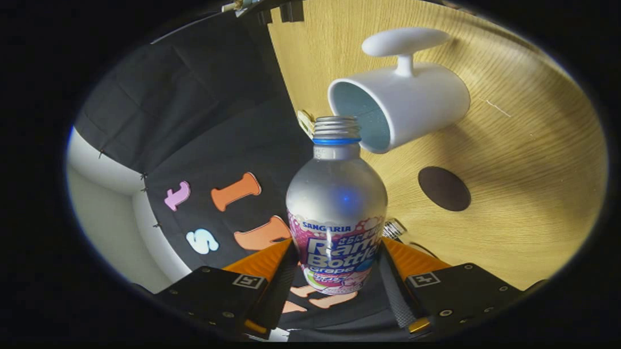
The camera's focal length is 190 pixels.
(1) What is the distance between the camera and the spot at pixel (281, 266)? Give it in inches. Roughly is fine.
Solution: about 4 inches
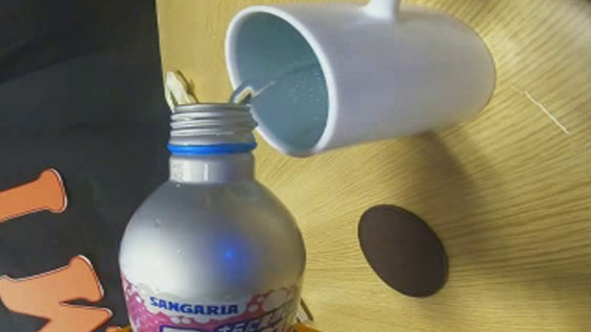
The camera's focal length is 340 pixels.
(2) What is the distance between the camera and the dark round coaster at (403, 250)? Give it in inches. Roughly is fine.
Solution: about 8 inches
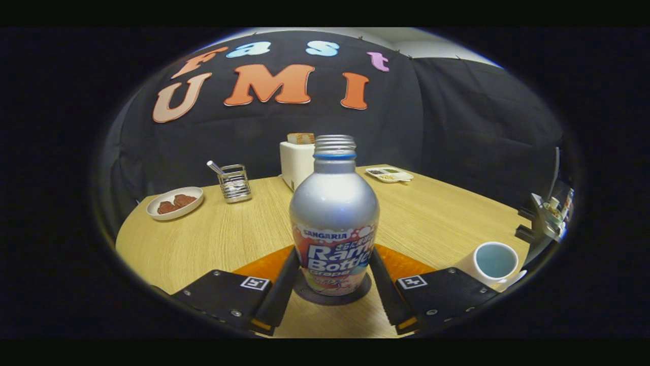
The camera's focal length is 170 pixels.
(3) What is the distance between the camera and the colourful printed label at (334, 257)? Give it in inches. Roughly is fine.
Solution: about 4 inches
